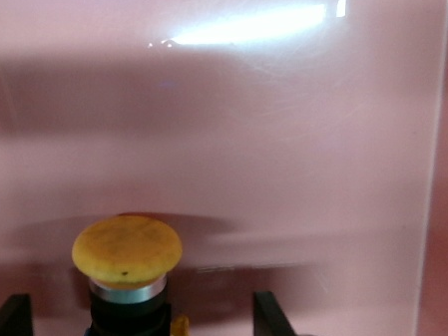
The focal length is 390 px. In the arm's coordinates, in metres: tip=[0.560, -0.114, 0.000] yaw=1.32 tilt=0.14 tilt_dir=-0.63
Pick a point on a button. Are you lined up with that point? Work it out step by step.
Button: pixel (127, 249)
Going straight down, the gripper lands at: (143, 306)
Error right in the image ≈ -0.003 m
Error up in the image ≈ 0.033 m
Image right, in the arm's axes = (cos(yaw), sin(yaw)) = (cos(1.32), sin(1.32)) = (0.248, 0.969)
Image up, in the arm's axes = (-sin(yaw), cos(yaw)) = (-0.969, 0.248)
Move = error right × image right + error up × image up = -0.003 × (0.248, 0.969) + 0.033 × (-0.969, 0.248) = (-0.033, 0.005) m
Goal = tip + move = (0.560, -0.114) + (-0.033, 0.005) = (0.527, -0.109) m
Length of the move = √((-0.033)² + 0.005²) = 0.033 m
Lined up (within 0.02 m)? 0.033 ≥ 0.02, so no
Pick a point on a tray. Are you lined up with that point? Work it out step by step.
Tray: pixel (167, 105)
Going straight down, the gripper lands at: (143, 306)
Error right in the image ≈ 0.011 m
Error up in the image ≈ 0.084 m
Image right, in the arm's axes = (cos(yaw), sin(yaw)) = (cos(1.32), sin(1.32)) = (0.248, 0.969)
Image up, in the arm's axes = (-sin(yaw), cos(yaw)) = (-0.969, 0.248)
Move = error right × image right + error up × image up = 0.011 × (0.248, 0.969) + 0.084 × (-0.969, 0.248) = (-0.079, 0.031) m
Goal = tip + move = (0.560, -0.114) + (-0.079, 0.031) = (0.481, -0.083) m
Length of the move = √((-0.079)² + 0.031²) = 0.085 m
Lined up (within 0.02 m)? 0.085 ≥ 0.02, so no
